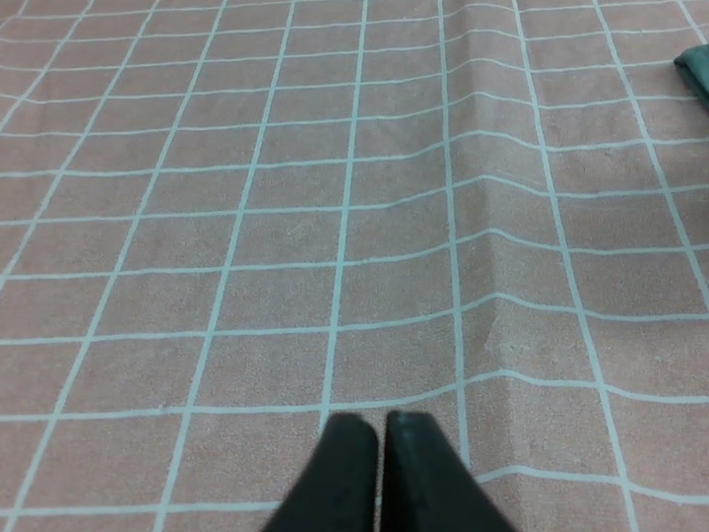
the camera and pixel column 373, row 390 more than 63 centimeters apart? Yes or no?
no

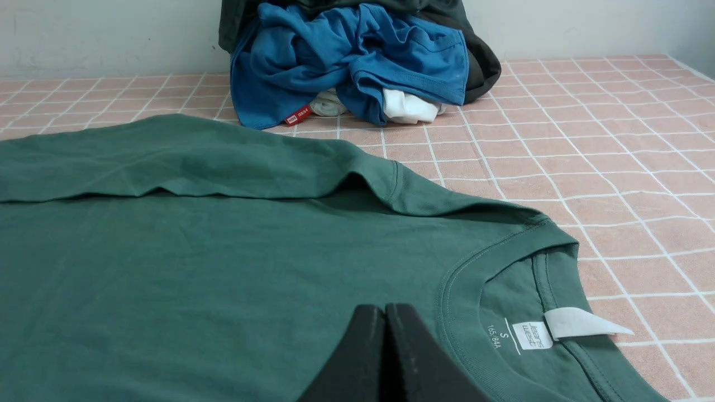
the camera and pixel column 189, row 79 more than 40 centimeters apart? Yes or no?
yes

